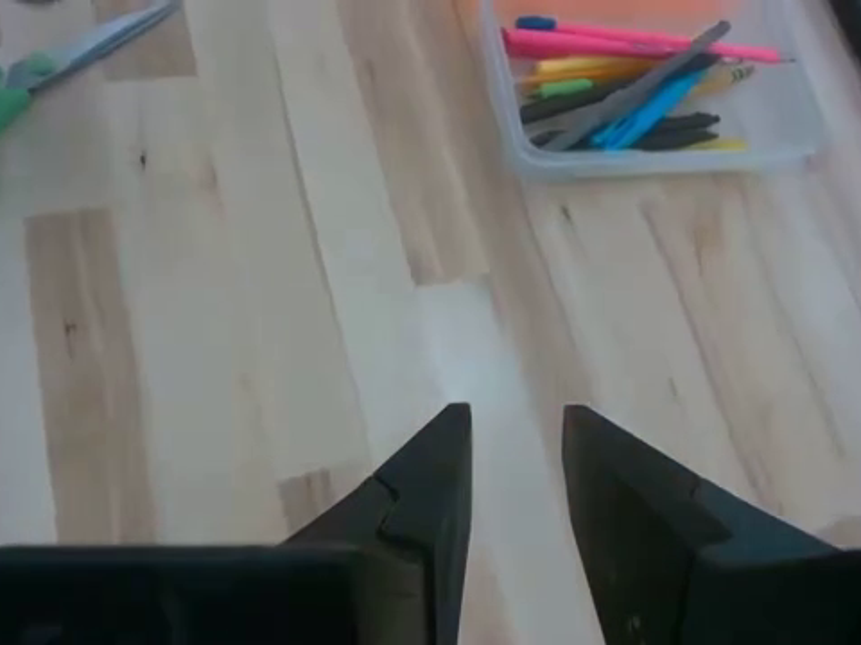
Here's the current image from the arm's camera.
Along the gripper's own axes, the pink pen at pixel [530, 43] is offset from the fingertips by 3.0 cm right, 9.4 cm up and 30.7 cm forward.
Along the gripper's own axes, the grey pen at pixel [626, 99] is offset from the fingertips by 8.8 cm right, 6.1 cm up and 28.7 cm forward.
